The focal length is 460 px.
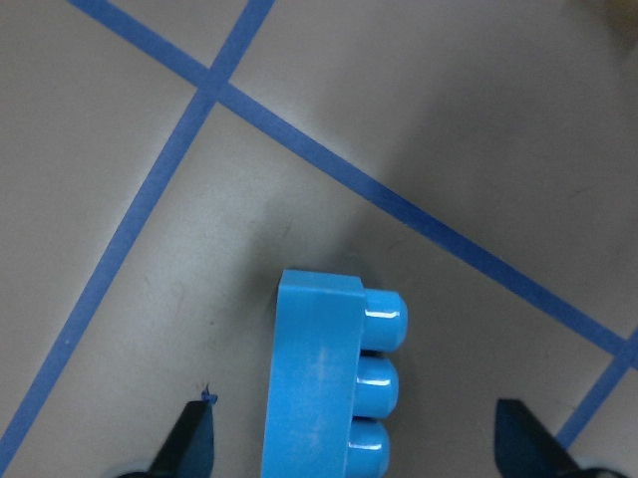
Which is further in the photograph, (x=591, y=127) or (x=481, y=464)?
(x=481, y=464)

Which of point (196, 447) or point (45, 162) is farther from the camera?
point (45, 162)

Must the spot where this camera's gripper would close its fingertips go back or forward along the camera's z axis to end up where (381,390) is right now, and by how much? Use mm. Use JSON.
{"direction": "forward", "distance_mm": 44}

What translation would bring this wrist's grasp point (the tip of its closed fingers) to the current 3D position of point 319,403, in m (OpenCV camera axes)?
(-0.013, 0.013, 0.038)

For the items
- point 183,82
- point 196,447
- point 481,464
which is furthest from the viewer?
point 481,464

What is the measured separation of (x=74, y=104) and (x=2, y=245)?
75mm

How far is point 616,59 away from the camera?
20.7cm

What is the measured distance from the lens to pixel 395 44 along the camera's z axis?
0.674 ft

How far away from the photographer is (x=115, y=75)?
206 millimetres

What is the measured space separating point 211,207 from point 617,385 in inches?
8.63

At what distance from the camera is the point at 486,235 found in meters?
0.218

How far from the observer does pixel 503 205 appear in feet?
0.709

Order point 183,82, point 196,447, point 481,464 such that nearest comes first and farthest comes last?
point 196,447 < point 183,82 < point 481,464

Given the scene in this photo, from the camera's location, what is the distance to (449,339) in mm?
226

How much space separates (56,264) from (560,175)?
24.0 centimetres

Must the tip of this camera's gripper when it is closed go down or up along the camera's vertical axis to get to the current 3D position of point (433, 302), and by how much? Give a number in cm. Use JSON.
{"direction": "up", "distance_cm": 2.8}

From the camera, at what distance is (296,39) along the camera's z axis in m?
0.205

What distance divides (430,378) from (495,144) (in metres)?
0.117

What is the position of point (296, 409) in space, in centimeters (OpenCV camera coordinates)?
(-1.1, 7.3, 19.9)

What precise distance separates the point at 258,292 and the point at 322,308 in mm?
43

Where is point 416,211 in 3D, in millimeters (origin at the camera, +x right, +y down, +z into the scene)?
(44, -14, 216)

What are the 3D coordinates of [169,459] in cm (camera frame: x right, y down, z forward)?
(-3.7, 5.3, 11.2)

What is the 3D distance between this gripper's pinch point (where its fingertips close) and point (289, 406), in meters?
0.049

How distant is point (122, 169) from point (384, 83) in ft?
0.412

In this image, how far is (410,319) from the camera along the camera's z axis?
0.225m

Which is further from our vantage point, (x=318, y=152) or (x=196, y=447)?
(x=318, y=152)

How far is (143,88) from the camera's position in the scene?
20.6cm
